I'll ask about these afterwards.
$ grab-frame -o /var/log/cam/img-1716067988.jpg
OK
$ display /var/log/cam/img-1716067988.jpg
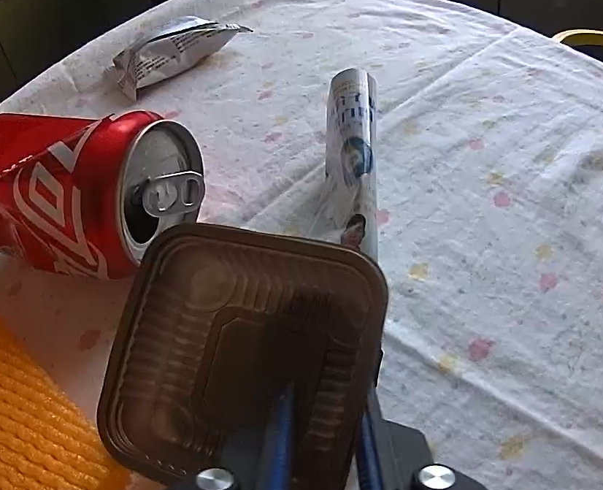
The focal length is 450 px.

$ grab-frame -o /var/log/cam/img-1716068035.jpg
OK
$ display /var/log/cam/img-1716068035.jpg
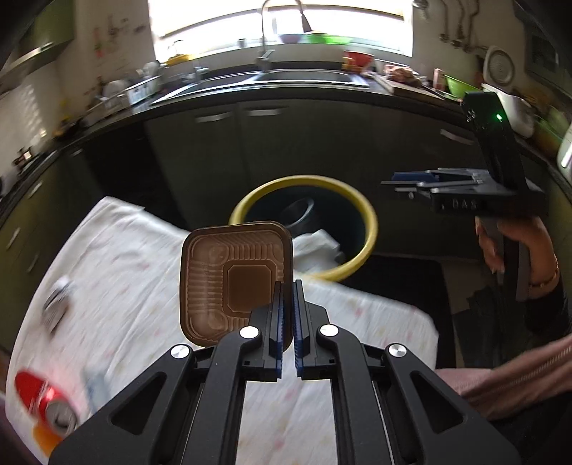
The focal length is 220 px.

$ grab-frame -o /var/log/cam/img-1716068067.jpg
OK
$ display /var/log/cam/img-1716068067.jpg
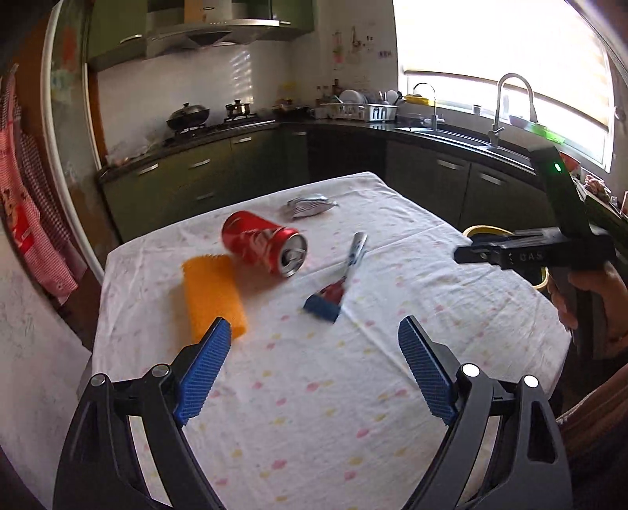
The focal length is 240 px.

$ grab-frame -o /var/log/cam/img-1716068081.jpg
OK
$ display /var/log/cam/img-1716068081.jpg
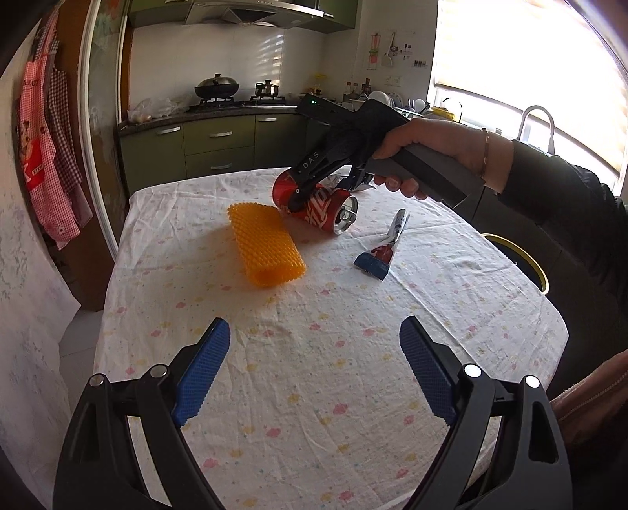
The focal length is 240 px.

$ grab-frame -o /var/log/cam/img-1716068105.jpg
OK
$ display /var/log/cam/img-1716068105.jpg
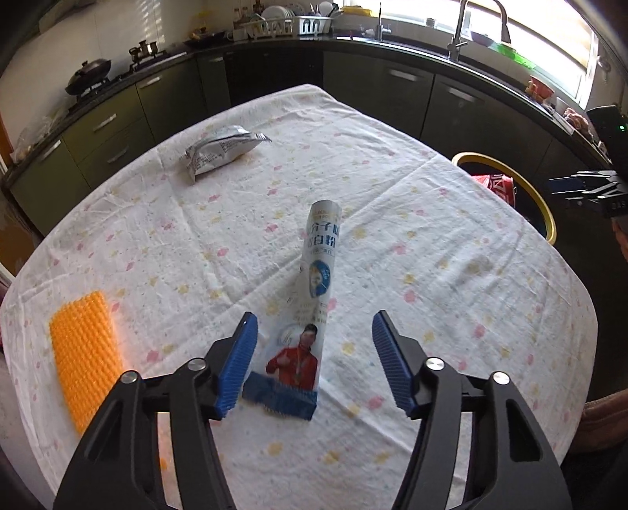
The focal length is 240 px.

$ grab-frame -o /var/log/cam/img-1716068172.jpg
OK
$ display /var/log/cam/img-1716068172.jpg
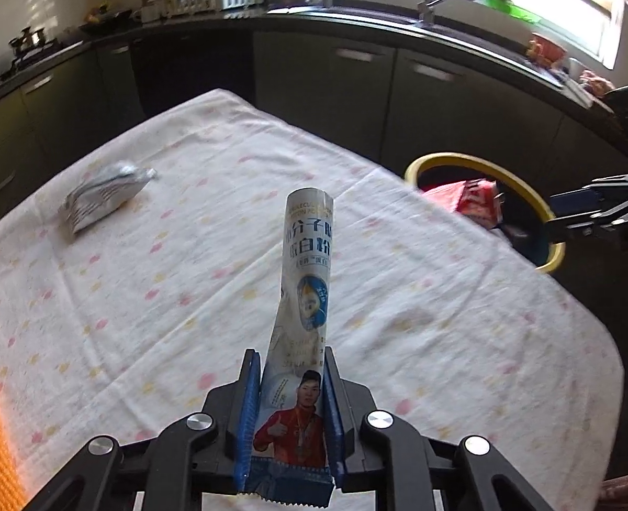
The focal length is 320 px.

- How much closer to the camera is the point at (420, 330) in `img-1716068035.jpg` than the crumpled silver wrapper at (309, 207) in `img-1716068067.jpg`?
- 254 millimeters.
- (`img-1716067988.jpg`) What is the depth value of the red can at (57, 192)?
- 131 millimeters.
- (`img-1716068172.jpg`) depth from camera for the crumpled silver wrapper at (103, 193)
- 235 millimeters.
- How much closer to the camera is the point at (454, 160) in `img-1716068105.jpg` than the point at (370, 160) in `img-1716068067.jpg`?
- 745 millimeters.
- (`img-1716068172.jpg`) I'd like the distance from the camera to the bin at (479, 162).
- 435 millimeters.
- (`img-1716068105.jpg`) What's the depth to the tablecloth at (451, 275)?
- 158 millimeters.
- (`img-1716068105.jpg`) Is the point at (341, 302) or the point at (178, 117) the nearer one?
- The point at (341, 302).
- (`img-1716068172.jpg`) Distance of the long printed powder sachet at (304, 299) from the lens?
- 107 millimeters.
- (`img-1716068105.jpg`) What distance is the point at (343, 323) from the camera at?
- 141 millimeters.
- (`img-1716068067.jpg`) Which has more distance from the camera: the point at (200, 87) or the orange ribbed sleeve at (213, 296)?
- The point at (200, 87).
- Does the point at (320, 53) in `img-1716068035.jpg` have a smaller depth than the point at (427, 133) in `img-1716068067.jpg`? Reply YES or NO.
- YES.
